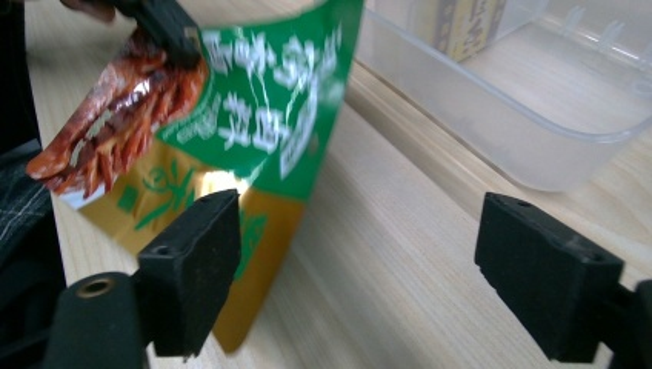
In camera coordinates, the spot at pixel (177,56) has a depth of 7.8 inches.
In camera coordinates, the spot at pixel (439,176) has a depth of 7.1 inches.
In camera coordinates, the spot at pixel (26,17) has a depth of 14.9 inches.
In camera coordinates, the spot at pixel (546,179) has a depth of 6.0 inches.
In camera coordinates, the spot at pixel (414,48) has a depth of 6.6 inches.
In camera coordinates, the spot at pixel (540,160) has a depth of 5.7 inches.
